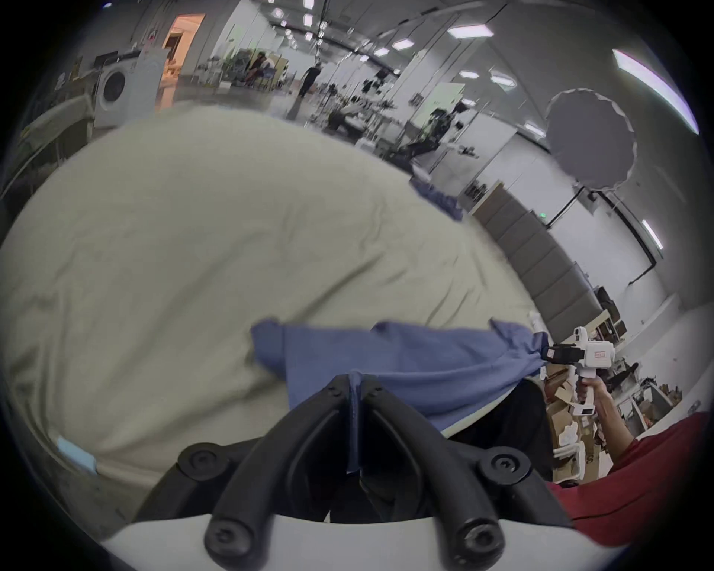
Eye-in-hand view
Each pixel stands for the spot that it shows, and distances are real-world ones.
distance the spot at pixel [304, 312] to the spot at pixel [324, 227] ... 6.7 inches
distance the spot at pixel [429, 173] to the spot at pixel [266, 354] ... 160.1 inches
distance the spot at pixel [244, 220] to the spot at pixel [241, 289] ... 4.6 inches
